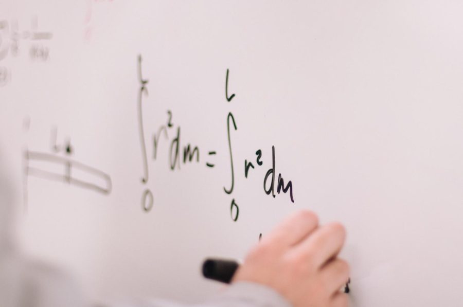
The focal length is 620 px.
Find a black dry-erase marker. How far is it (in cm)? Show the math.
Location: (229, 269)
Edge pixels: (202, 267), (350, 289)
Size in pixels = sqrt((350 - 202)^2 + (289 - 267)^2) = 150 px
Physical size ≈ 12.5 cm
Distance from the camera = focal length * physical size / size in pixels = 620 * 12.5 / 150 = 51.7 cm
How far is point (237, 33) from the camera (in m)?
0.588
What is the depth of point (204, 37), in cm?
60.7
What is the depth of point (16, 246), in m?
0.744
